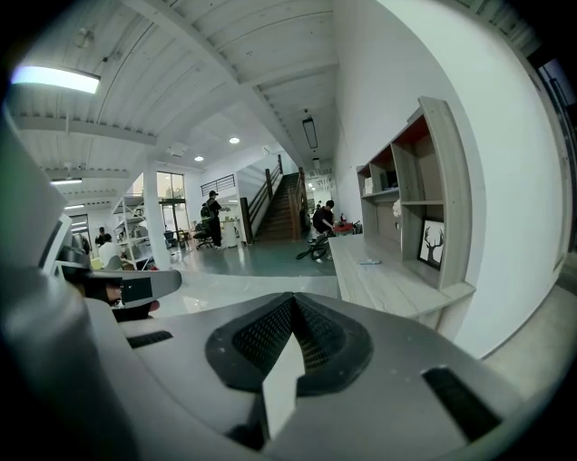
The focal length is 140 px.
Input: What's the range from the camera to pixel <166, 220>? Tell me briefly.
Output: Maybe 4.36 m.
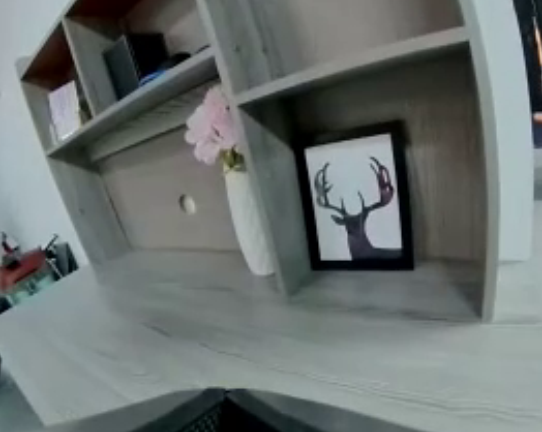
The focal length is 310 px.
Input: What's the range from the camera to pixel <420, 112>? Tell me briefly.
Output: Maybe 0.38 m.
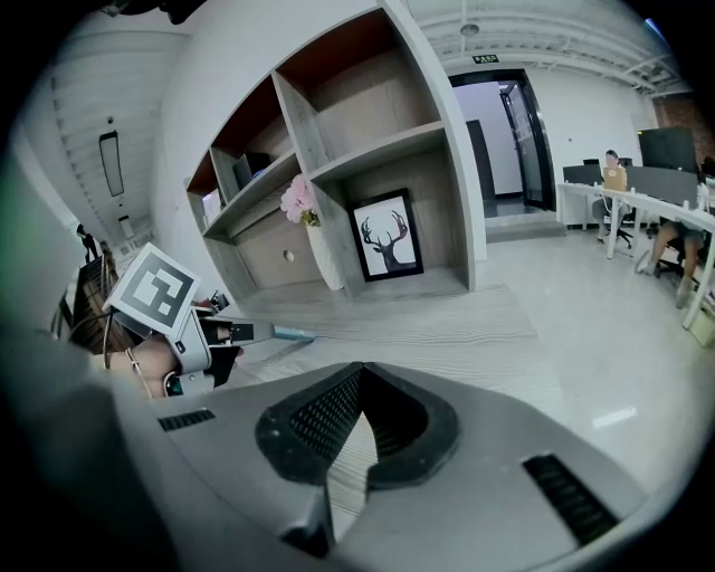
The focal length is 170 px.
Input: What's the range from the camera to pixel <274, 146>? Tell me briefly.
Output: Maybe 0.40 m.
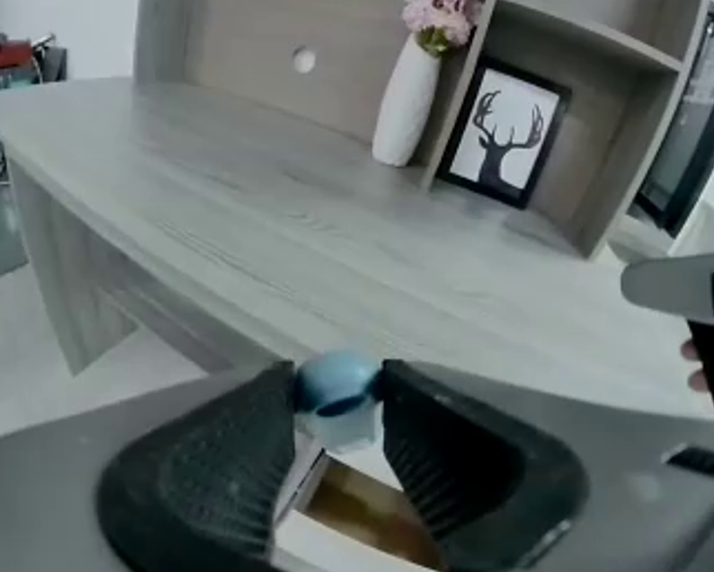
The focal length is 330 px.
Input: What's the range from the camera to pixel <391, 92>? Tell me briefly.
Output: Maybe 0.43 m.
